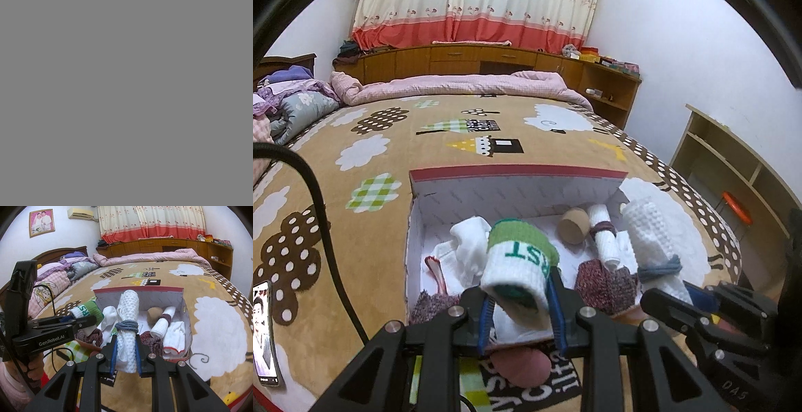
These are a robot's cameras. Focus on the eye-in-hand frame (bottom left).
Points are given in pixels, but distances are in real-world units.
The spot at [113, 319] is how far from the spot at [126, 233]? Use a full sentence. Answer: The spot at [113, 319] lies at a distance from the spot at [126, 233] of about 2747 millimeters.
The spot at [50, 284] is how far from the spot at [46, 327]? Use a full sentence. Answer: The spot at [50, 284] lies at a distance from the spot at [46, 327] of about 864 millimeters.
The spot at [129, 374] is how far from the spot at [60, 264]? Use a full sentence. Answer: The spot at [129, 374] lies at a distance from the spot at [60, 264] of about 1171 millimeters.
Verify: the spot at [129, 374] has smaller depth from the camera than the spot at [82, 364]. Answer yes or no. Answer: no
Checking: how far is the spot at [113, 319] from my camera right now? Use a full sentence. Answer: The spot at [113, 319] has a depth from the camera of 273 millimeters.
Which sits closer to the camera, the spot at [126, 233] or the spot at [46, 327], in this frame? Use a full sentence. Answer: The nearer to the camera, of the spot at [126, 233] and the spot at [46, 327], is the spot at [46, 327].
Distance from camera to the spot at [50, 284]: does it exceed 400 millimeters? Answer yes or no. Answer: yes
